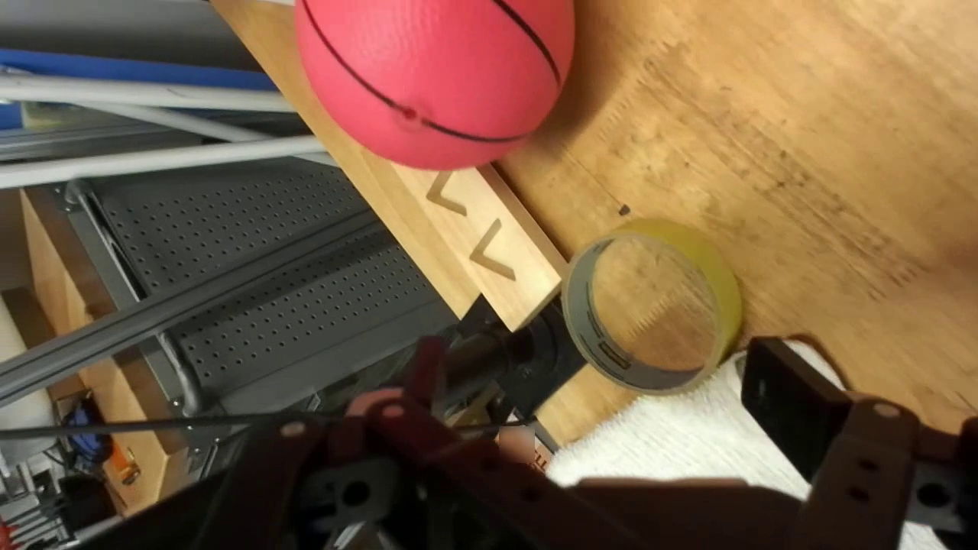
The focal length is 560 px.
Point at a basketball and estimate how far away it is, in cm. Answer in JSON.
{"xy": [435, 77], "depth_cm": 20.3}
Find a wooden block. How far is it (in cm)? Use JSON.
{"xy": [497, 244], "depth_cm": 31.4}
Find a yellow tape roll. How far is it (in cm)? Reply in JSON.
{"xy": [652, 305], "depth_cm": 28.4}
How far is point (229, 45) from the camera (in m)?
1.18
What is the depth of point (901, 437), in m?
0.11
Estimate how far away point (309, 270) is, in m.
1.05
